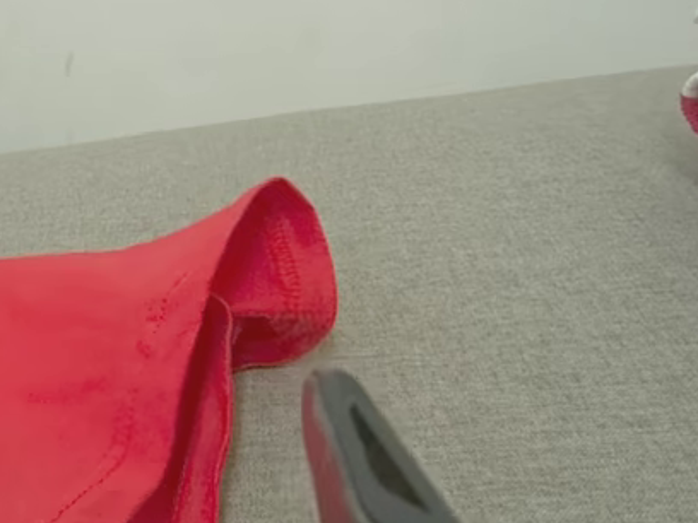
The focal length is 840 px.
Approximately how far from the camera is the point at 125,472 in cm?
18.4

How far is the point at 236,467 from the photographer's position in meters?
0.22

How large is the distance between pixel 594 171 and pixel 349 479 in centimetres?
29.1

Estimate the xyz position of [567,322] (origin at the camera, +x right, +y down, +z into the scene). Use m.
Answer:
(0.065, 0.019, 0.271)

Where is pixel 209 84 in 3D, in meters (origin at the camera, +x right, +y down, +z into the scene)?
(-0.105, -0.133, 0.633)

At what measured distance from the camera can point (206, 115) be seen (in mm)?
642

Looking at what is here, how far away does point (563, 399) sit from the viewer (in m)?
0.24

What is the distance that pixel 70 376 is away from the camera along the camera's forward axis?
213 millimetres

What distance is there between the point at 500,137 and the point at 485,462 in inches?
8.27

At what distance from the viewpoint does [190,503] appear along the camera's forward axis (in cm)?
19.6

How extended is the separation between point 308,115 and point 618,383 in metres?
0.25

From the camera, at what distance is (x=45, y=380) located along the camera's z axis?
0.21 m

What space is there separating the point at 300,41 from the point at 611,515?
1.591 ft

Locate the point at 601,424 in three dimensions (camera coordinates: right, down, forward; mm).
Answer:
(66, 44, 234)

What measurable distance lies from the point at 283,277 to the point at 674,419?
11.1 centimetres

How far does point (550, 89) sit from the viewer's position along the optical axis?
1.504ft

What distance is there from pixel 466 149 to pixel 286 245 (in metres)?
0.16

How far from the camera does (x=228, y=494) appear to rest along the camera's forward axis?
0.698ft
